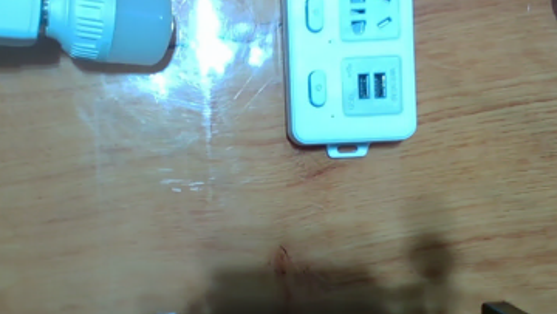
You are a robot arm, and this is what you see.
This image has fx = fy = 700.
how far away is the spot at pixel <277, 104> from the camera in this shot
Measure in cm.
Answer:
42.7 cm.
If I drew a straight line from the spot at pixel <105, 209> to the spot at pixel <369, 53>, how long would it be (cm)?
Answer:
18.0 cm.
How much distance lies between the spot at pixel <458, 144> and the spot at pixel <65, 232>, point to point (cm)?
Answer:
24.5 cm.
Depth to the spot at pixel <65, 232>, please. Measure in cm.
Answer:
41.6 cm.
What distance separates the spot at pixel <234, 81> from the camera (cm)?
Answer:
42.3 cm.
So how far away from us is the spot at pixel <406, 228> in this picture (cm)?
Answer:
43.7 cm.
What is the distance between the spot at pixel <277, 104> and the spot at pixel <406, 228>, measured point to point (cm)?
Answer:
10.9 cm.
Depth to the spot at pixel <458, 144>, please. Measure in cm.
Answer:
43.9 cm.
